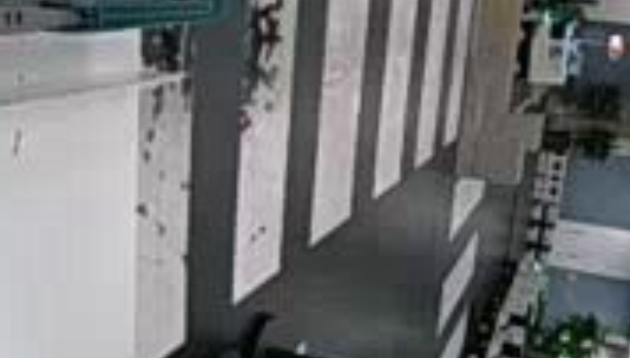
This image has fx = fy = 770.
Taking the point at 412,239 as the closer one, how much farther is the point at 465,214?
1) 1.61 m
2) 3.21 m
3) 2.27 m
3
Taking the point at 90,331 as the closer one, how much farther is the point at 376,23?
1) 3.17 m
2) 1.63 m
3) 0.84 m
1
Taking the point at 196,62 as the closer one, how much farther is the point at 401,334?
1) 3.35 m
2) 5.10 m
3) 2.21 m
1
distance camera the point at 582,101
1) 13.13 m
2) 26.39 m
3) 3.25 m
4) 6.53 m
1
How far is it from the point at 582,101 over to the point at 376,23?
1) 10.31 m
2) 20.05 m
1
